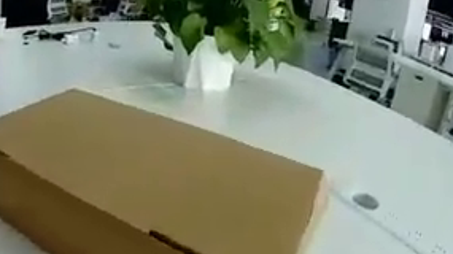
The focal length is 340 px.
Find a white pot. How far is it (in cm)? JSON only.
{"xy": [207, 69], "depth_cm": 70.4}
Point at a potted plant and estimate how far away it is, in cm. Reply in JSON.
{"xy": [213, 13], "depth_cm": 61.0}
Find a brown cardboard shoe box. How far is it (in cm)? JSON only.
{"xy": [181, 219], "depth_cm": 20.1}
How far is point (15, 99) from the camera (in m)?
0.591
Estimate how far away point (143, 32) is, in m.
1.433
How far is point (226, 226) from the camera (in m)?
0.199
